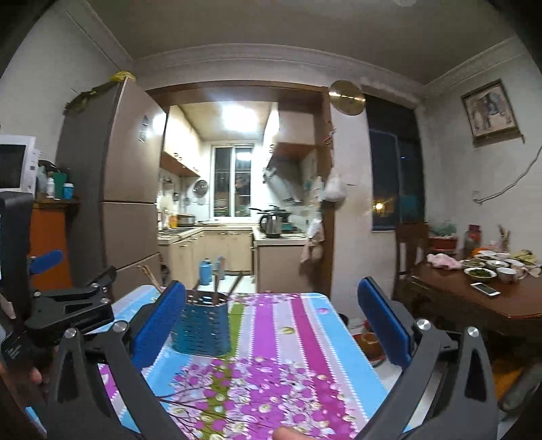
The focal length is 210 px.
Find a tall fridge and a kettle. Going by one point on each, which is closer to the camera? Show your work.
Tall fridge: pixel (110, 144), depth ~ 73.5 cm
Kettle: pixel (270, 223), depth ~ 195.2 cm
Compare the depths: 73.5 < 195.2
Answer: tall fridge
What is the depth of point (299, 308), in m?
0.66
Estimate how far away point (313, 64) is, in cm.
145.3
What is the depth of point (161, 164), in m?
2.35
